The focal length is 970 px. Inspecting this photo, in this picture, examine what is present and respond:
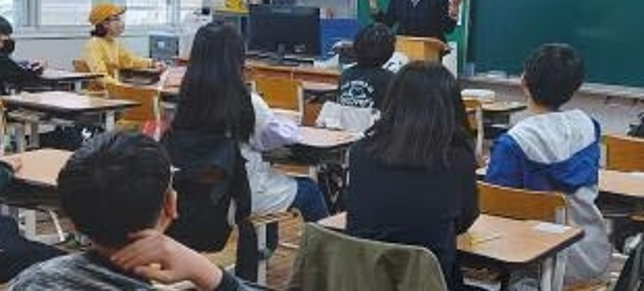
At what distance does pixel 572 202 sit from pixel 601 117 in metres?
5.46

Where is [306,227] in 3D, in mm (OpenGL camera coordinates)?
(-37, -202, -2421)

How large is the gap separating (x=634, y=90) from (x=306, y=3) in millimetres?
3472

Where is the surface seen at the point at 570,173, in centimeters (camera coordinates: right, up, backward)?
(79, -9, -304)

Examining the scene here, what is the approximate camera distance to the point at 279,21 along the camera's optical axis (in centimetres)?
755

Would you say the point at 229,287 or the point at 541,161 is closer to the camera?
the point at 229,287

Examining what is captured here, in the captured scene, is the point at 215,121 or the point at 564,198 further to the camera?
the point at 215,121

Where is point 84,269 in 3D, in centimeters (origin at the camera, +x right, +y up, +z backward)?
(-37, -19, -158)

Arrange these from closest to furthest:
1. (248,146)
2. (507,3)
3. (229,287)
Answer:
(229,287) < (248,146) < (507,3)

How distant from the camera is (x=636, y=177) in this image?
11.7 ft

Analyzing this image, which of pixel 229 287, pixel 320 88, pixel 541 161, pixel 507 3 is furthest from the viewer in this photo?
pixel 507 3

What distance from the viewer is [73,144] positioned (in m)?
5.93

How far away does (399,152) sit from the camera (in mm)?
2455

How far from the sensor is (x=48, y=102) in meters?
5.03

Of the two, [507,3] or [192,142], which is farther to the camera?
[507,3]

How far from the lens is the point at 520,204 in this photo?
289cm

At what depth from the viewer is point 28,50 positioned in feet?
25.3

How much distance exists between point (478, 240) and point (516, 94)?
614 centimetres

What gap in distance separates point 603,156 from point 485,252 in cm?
184

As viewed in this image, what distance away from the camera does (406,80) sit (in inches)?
98.5

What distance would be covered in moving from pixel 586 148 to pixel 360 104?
6.18 feet

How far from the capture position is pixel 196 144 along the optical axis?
329 cm

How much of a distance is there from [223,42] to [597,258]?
56.4 inches
